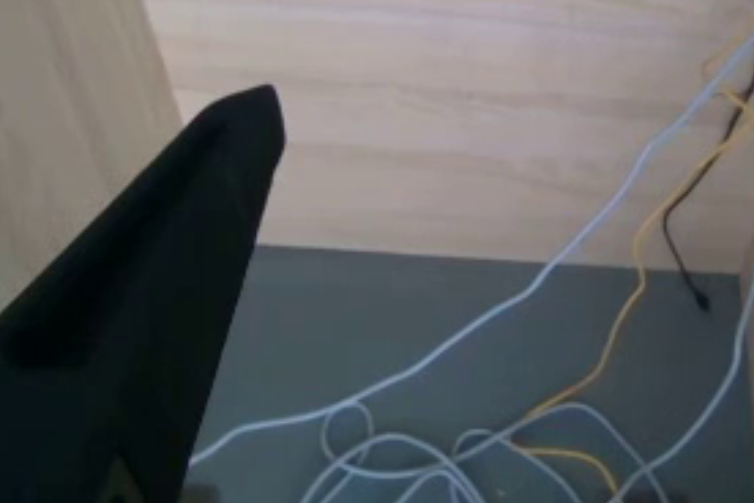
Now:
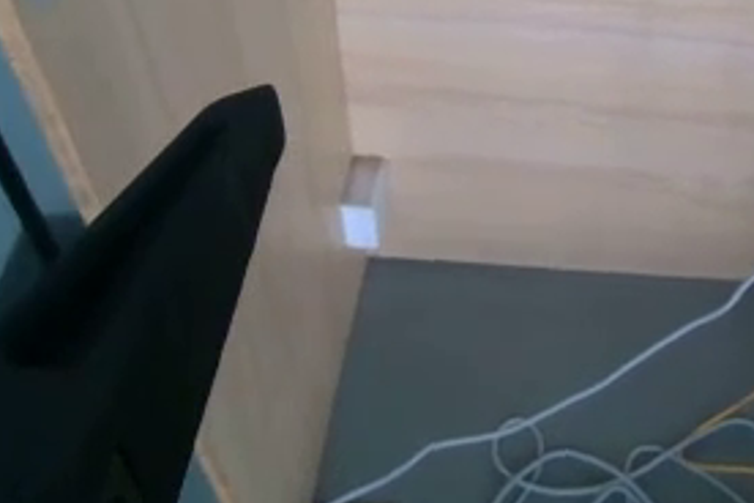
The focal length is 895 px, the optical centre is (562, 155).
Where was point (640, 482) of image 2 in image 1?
[464, 465]
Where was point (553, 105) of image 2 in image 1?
[372, 87]
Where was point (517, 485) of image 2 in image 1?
[339, 468]
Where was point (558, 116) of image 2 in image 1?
[380, 98]
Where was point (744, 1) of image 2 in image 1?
out of view
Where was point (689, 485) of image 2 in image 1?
[515, 468]
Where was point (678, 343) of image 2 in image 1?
[521, 327]
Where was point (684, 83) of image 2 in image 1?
[497, 64]
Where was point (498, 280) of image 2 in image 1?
[347, 264]
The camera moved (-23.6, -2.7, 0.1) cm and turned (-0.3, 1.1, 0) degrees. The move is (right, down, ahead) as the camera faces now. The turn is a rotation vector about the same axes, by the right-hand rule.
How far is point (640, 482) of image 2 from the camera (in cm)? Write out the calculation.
Match in image 1: (464, 465)
Lens distortion: small
With the camera's turn undone = (464, 465) rotated by (0.3, -1.1, 0) degrees = (447, 460)
Parallax in x = 447 − 640 = -193 px
Pixels from centre = 447 − 562 = -115 px
Depth = (focal length × move right − pixels from centre × move ahead) / parallax = (895 × (-23.6) − (-115) × 0.1) / (-193) = (-21122 − (-11.5)) / (-193) = -21110.5 / (-193) = 109.4 cm
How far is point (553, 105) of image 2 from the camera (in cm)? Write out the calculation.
Match in image 1: (372, 87)
Lens distortion: small
With the camera's turn undone = (372, 87) rotated by (0.3, -1.1, 0) degrees = (354, 82)
Parallax in x = 354 − 553 = -199 px
Pixels from centre = 354 − 562 = -208 px
Depth = (focal length × move right − pixels from centre × move ahead) / parallax = (895 × (-23.6) − (-208) × 0.1) / (-199) = (-21122 − (-20.8)) / (-199) = -21101.2 / (-199) = 106.0 cm
